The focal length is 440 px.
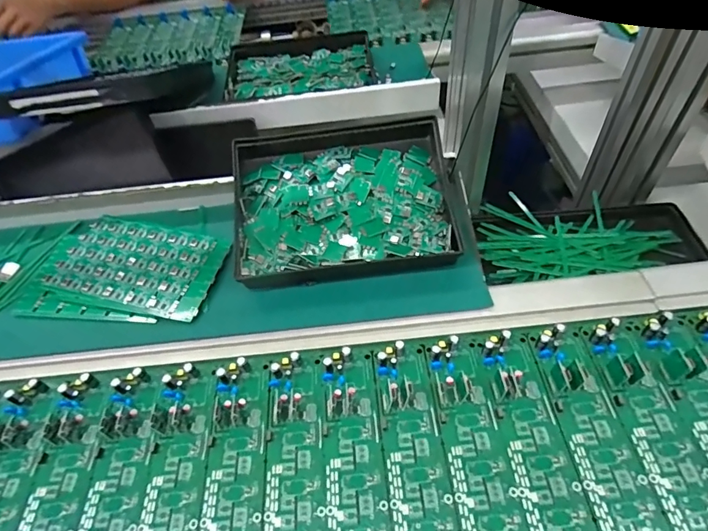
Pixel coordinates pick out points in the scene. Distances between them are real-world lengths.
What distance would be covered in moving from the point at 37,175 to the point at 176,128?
19.5 centimetres

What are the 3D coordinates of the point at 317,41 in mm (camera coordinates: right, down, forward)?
(-62, -376, 739)

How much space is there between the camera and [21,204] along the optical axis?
512mm

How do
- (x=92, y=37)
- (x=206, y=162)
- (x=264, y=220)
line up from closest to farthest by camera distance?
(x=264, y=220) → (x=206, y=162) → (x=92, y=37)

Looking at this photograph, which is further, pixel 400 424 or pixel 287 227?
pixel 287 227

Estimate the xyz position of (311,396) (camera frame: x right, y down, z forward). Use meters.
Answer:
(-0.038, 0.115, 0.387)

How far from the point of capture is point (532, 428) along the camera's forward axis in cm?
35.5

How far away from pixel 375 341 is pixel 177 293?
208mm

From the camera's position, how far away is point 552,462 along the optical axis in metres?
0.338

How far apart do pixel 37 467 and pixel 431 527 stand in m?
0.324

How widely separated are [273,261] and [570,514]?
32.4 centimetres

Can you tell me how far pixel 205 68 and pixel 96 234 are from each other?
1.210ft

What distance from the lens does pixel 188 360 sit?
410mm

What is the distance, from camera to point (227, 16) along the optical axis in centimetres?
93.1

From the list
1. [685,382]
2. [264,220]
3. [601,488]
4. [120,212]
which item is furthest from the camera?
[120,212]

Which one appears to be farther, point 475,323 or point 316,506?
point 475,323

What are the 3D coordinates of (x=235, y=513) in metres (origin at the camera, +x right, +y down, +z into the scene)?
(-0.090, 0.188, 0.333)

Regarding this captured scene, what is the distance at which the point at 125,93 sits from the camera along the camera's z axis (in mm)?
499

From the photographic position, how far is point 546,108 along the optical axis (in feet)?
2.810

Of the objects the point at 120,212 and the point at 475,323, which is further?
the point at 120,212

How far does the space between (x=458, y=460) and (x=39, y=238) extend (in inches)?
20.55

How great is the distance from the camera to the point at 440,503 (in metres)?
0.327

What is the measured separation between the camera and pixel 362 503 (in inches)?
13.04
